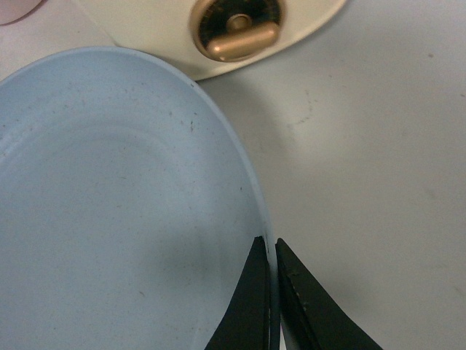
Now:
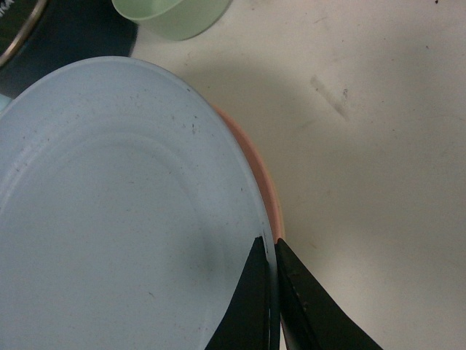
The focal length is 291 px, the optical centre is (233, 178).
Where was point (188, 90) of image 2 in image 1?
moved
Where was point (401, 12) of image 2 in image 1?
[22, 67]
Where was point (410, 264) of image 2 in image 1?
out of view
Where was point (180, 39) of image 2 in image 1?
out of view
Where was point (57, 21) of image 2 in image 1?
out of view
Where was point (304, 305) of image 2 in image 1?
on the gripper
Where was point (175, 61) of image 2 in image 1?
out of view
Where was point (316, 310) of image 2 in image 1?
on the gripper
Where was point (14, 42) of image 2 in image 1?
out of view
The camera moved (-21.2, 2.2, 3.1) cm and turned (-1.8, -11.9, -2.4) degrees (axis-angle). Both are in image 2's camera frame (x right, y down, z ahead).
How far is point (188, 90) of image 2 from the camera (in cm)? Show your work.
In image 1: it moved, so can't triangulate
Depth by eye ≈ 12.5 cm
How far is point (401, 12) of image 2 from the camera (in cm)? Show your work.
In image 1: (22, 67)
Lens distortion: small
Without the rotation = (22, 67) rotated by (1.8, 11.9, 2.4) degrees = (106, 63)
Shift in x = 106 − 401 = -295 px
Pixels from centre = 106 − 233 = -127 px
Depth = (focal length × move right − pixels from centre × move ahead) / shift = (291 × (-21.2) − (-127) × 3.1) / (-295) = (-6169.2 − (-393.7)) / (-295) = -5775.5 / (-295) = 19.6 cm
